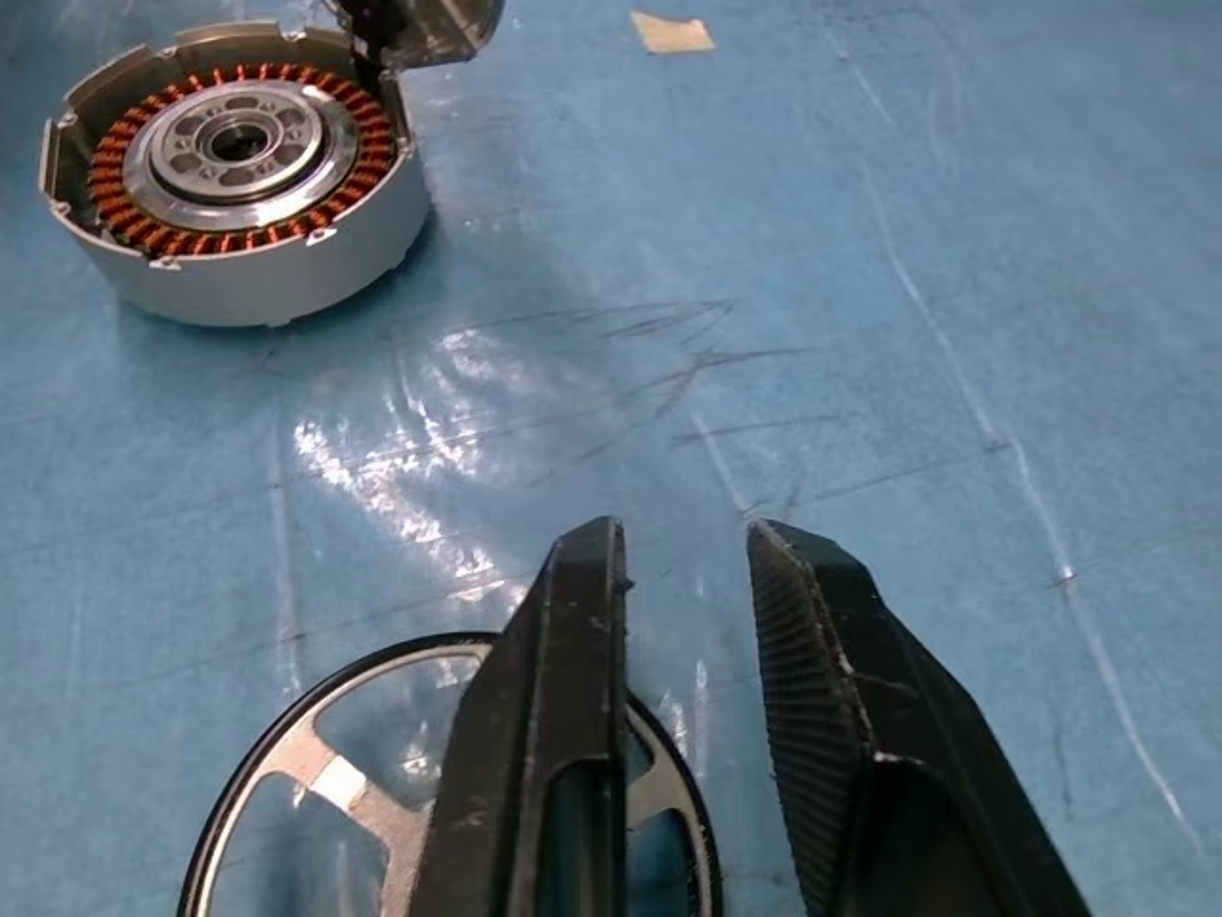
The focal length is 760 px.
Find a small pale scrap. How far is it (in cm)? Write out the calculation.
Position in the image: (673, 33)
Edges: (638, 33), (709, 33)
Apparent span = 709 - 638 = 71 px
Actual span ~ 2.6 cm
Depth = focal length * actual span / apparent span = 760 * 2.6 / 71 = 27.8 cm
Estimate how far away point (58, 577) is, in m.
0.17
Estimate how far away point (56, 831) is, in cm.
14.6
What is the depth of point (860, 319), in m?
0.21
